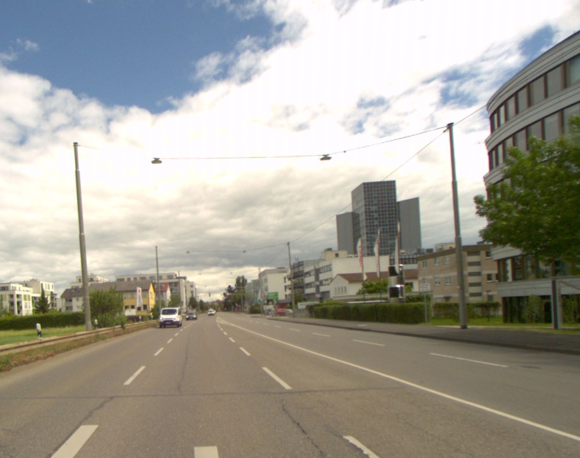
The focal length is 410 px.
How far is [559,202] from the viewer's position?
1673 centimetres

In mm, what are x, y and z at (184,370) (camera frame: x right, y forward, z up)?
(-2907, 10620, -3858)

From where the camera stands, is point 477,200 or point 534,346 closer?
point 534,346

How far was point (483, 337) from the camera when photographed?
18841 mm

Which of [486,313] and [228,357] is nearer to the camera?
[228,357]

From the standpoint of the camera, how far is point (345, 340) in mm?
20440

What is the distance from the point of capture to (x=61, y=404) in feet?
20.6

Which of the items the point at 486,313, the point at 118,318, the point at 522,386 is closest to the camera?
the point at 522,386

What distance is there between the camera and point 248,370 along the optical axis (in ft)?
34.5

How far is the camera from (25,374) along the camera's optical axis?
9325 mm

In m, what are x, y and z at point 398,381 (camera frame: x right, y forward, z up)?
(2.25, 9.21, -3.30)

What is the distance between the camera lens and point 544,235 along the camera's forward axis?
60.8ft

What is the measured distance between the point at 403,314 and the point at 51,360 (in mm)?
23634

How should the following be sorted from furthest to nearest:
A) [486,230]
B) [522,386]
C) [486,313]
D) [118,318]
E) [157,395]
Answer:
[486,313] > [118,318] > [486,230] > [522,386] > [157,395]

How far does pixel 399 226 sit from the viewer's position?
112 feet

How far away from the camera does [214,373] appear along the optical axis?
32.8 feet

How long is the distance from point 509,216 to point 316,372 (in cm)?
1184

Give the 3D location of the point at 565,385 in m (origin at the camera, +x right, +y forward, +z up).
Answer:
(5.23, 9.28, -3.17)

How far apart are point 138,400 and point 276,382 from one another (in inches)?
128

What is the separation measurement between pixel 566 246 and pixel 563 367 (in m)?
10.3

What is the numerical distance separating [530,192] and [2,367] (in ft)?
68.4

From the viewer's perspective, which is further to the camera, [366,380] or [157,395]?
[366,380]

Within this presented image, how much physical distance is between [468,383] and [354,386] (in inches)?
94.4
